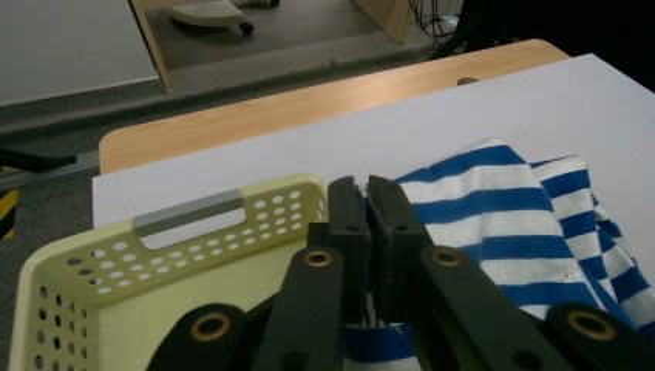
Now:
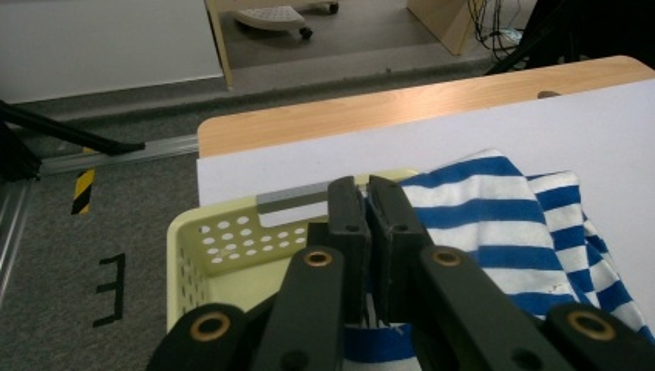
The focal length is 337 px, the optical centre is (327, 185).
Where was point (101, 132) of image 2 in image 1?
[23, 147]
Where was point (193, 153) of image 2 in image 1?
hidden
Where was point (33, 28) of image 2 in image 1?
out of view
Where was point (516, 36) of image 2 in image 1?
[455, 21]
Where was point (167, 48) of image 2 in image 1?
[91, 52]
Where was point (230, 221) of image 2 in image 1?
[105, 249]
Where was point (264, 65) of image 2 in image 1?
[205, 64]
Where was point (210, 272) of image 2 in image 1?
[100, 303]
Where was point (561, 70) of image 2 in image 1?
[480, 55]
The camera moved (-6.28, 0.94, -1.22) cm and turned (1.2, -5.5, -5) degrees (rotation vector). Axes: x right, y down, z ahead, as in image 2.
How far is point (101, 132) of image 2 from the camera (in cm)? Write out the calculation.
Match in image 1: (23, 147)
Lens distortion: small
With the camera's turn undone = (23, 147) rotated by (-1.2, 5.5, 5) degrees = (82, 134)
Shift in x = 82 - 101 = -19 px
Pixels from centre = 82 - 327 = -245 px
Depth = (focal length * move right - pixels from centre * move ahead) / shift = (337 * (-6.28) - (-245) * (-1.22)) / (-19) = (-2116.36 - 298.9) / (-19) = -2415.26 / (-19) = 127.1 cm
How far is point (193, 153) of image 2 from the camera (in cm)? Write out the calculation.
Match in image 1: hidden, so can't triangulate
Estimated depth ~ 122.2 cm
